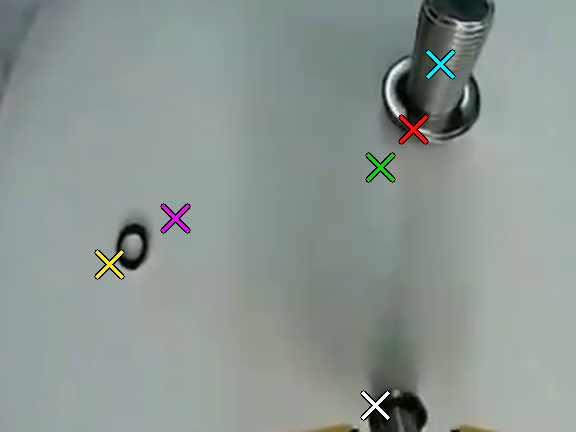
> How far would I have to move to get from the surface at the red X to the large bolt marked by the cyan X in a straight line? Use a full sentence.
The surface at the red X and the large bolt marked by the cyan X sit about 0.034 m from each other.
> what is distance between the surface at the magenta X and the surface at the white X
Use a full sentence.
The direct distance between the surface at the magenta X and the surface at the white X works out to 0.109 m.
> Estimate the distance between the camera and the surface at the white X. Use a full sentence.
The surface at the white X sits 0.126 m from the camera.
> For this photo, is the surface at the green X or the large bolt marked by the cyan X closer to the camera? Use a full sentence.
The surface at the green X and the large bolt marked by the cyan X differ in depth, and the closer of them is the large bolt marked by the cyan X.
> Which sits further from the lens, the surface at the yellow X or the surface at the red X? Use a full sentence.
From the camera's viewpoint, the farther of the surface at the red X and the surface at the yellow X is the surface at the yellow X.
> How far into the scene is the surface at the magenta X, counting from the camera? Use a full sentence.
The camera is separated from the surface at the magenta X by 0.159 m.
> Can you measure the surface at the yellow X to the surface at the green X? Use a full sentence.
Measured in 3D, the distance from the surface at the yellow X to the surface at the green X is 0.125 m.
